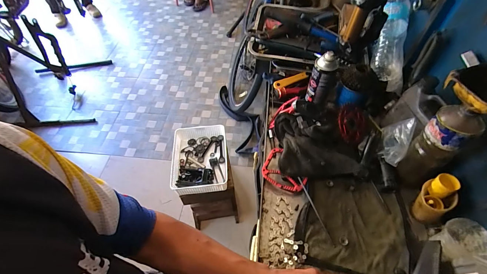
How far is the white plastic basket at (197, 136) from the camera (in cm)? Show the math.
Endpoints: (198, 126), (198, 194)
True size: about 32.8 cm
Size in the image = 194 - 126 = 68 px
Focal length: about 250 px
Distance from the camera = focal length * true size / size in the image = 250 * 32.8 / 68 = 120.6 cm
